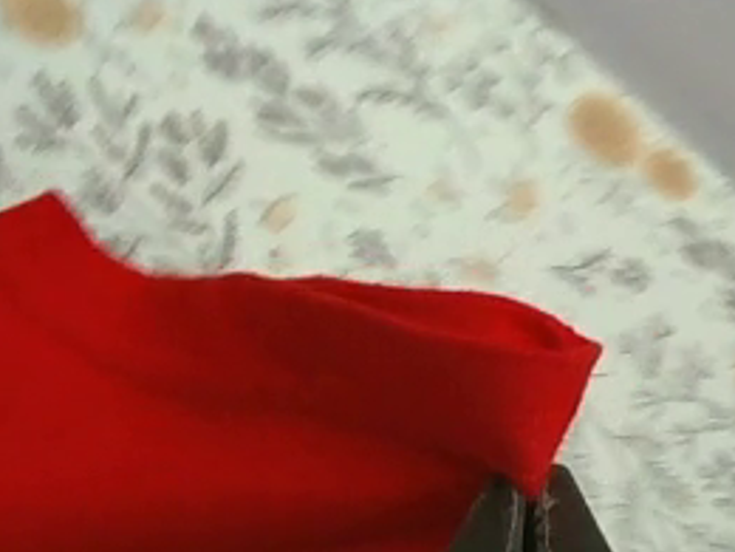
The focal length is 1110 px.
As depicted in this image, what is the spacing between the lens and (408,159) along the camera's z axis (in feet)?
1.637

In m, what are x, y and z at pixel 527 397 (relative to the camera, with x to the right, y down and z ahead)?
(0.021, 0.016, 0.144)

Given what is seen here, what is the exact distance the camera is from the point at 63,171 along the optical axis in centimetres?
44.4

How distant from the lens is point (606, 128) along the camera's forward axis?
0.546 meters

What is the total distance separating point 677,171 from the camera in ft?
1.809

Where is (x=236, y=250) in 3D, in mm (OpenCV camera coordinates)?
(-50, -9, 454)

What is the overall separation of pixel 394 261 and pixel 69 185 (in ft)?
0.425

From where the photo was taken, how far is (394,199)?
0.489 metres

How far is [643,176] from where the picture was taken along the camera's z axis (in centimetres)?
54.2

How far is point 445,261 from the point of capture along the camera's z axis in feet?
1.582

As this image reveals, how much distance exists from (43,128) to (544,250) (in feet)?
0.701

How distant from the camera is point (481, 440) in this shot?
14.7 centimetres

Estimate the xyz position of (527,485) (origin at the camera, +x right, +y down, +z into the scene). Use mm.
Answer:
(20, 26, 134)

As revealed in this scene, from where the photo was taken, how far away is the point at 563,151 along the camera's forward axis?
0.532 meters
